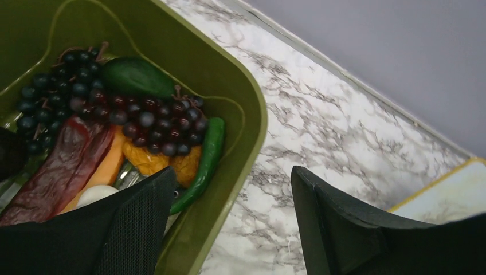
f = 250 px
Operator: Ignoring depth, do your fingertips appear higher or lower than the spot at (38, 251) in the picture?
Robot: higher
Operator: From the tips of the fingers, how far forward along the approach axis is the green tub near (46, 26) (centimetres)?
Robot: 19.3
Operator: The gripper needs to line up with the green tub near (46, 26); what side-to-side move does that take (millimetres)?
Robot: 212 to the left
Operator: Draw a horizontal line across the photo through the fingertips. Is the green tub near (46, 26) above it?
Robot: yes
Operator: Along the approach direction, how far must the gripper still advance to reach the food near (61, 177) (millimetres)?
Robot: 72
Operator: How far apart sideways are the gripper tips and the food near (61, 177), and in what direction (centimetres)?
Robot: 20.7 to the left
